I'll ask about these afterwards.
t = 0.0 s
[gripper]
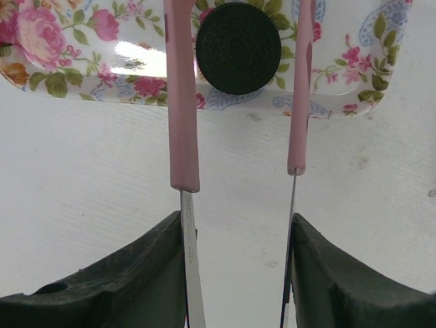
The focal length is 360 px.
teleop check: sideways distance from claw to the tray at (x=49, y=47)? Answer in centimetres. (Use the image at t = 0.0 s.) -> Left by 10.7 cm.
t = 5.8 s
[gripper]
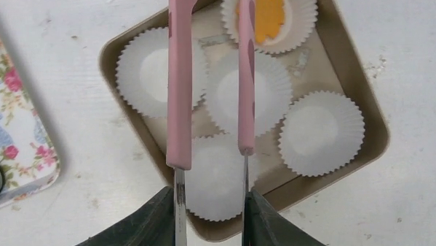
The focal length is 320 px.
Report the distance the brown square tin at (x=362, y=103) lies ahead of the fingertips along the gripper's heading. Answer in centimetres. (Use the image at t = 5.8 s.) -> Approximately 13.2 cm.
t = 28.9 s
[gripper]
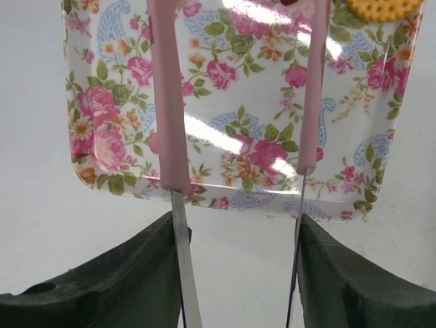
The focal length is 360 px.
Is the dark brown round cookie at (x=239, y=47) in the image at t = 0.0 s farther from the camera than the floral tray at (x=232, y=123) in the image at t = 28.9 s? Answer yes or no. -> No.
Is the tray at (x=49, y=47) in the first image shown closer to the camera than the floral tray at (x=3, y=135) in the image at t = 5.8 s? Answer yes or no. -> Yes.
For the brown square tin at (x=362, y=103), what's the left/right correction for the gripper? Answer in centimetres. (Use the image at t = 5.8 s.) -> Right by 12.8 cm.
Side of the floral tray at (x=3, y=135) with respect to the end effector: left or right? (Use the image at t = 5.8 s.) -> Left.
